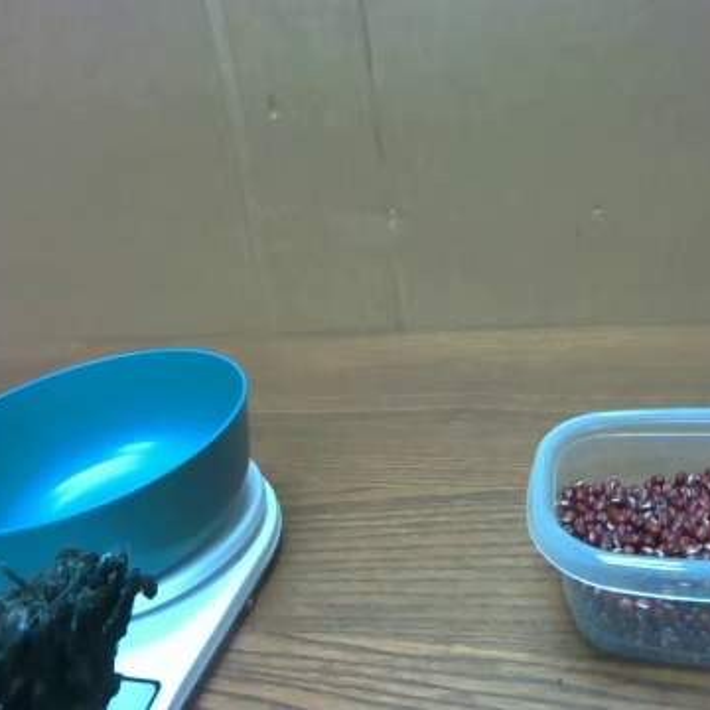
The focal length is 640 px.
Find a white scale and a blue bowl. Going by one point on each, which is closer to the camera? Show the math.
White scale: pixel (184, 620), depth ~ 30.7 cm
Blue bowl: pixel (91, 462), depth ~ 39.6 cm
Comparison: 30.7 < 39.6
Answer: white scale
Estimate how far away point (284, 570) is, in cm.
36.1
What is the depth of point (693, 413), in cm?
33.6
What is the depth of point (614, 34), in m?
0.511
